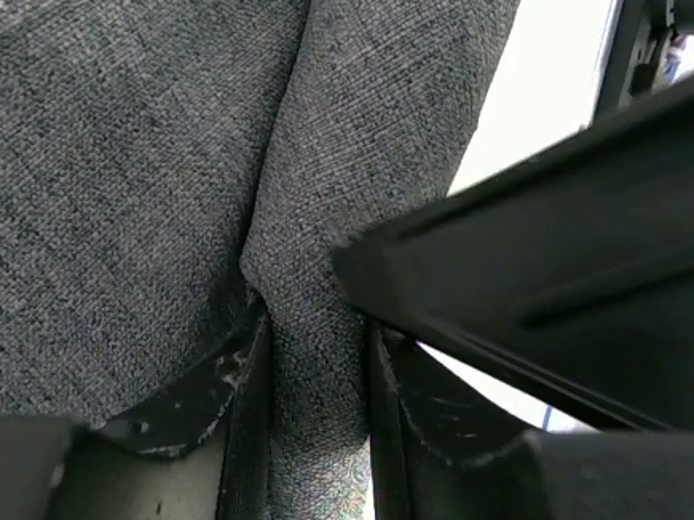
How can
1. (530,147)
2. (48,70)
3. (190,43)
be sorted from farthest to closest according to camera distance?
1. (530,147)
2. (190,43)
3. (48,70)

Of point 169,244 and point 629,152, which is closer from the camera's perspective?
point 629,152

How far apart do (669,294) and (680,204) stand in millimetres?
13

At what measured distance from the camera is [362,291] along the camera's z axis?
4.67 inches

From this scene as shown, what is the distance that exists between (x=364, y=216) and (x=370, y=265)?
0.01 meters

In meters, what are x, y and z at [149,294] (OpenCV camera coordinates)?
(-0.039, 0.007, 0.121)

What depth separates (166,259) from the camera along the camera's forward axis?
0.12 m

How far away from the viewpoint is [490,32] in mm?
121

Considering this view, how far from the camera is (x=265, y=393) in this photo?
0.411 feet

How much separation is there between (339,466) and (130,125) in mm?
88

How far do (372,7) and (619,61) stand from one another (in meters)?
0.24

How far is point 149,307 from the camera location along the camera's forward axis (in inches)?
4.79

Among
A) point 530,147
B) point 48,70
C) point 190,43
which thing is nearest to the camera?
point 48,70

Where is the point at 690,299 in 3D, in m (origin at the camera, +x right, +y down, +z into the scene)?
(0.050, 0.006, 0.094)

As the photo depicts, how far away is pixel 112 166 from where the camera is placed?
10.7 centimetres

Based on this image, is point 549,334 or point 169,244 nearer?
point 549,334

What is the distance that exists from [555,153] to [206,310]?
7.8cm

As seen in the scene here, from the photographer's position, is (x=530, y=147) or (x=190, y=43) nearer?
(x=190, y=43)

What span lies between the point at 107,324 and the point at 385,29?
0.08 m

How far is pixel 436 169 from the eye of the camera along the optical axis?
12.9 centimetres

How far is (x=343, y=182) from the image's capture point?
125 mm

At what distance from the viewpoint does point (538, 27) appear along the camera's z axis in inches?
9.32

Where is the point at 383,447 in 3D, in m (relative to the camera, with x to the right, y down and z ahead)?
(0.006, 0.030, 0.104)
